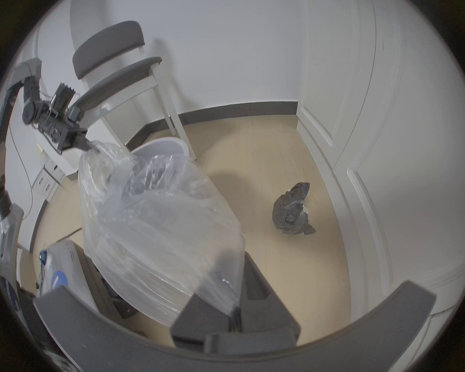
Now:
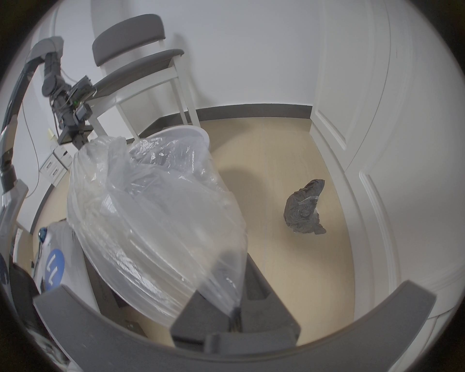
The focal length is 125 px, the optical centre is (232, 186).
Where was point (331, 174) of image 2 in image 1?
[319, 170]
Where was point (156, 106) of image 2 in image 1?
[141, 113]
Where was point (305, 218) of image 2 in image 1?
[291, 223]
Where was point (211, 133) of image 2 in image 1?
[198, 136]
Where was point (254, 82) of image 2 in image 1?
[237, 81]
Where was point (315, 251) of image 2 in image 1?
[307, 249]
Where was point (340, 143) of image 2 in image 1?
[327, 139]
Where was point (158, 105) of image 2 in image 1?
[143, 112]
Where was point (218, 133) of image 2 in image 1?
[204, 136]
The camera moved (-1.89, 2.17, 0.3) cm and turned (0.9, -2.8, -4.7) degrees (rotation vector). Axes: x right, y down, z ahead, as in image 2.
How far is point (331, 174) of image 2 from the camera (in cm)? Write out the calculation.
In image 1: (319, 170)
Lens distortion: too large to triangulate
Estimated depth ≈ 40.7 cm
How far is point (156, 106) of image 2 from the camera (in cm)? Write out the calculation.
In image 1: (141, 113)
Lens distortion: too large to triangulate
Estimated depth ≈ 77.6 cm
